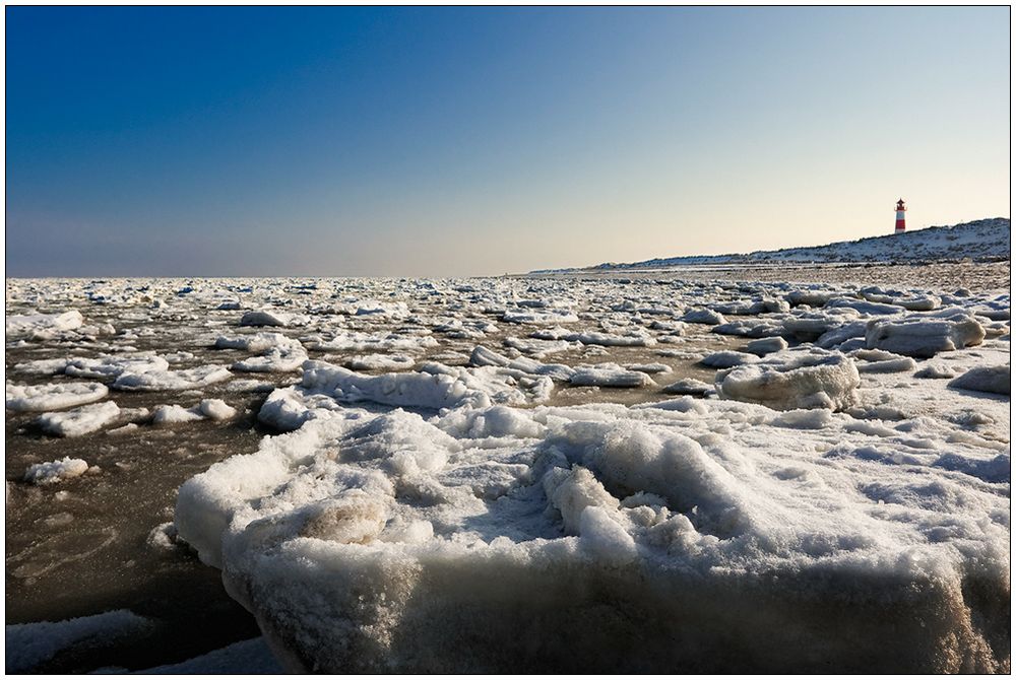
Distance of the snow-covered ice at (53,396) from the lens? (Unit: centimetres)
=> 445.4 centimetres
